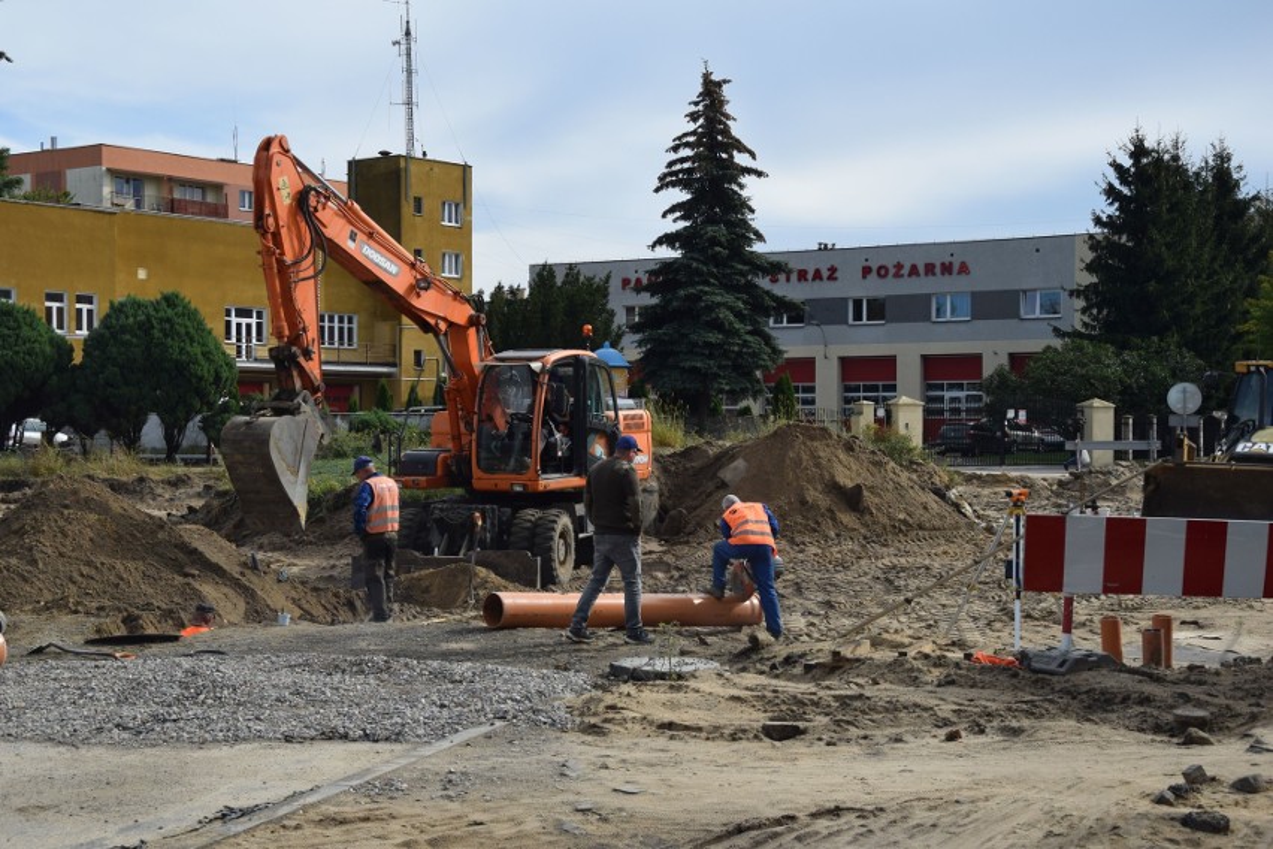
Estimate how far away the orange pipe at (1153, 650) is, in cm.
1115.6
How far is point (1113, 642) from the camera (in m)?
11.469
